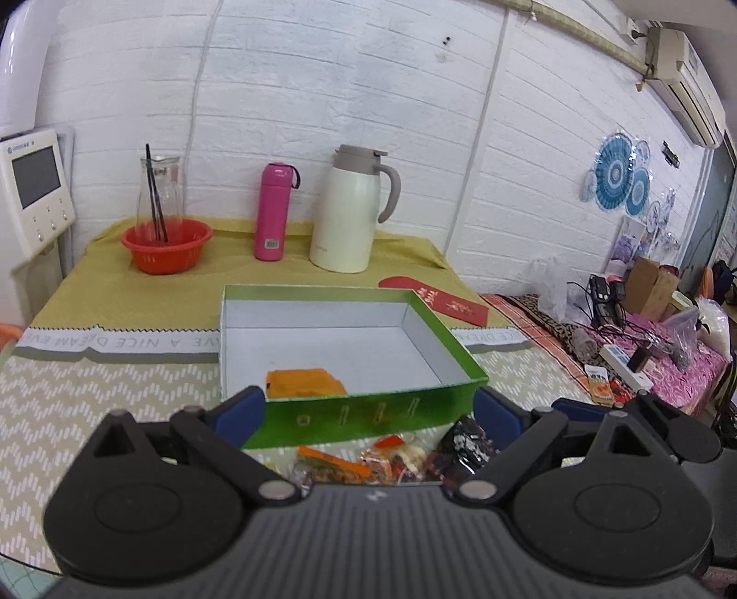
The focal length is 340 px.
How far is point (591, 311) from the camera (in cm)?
99.1
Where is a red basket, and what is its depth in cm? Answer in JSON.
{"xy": [149, 258], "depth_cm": 49.4}
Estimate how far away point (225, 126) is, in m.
0.578
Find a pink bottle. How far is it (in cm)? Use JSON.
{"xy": [277, 175], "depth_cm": 60.9}
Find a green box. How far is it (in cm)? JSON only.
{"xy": [405, 371], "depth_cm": 45.7}
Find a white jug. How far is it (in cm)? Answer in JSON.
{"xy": [346, 219], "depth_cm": 66.1}
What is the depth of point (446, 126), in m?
0.740
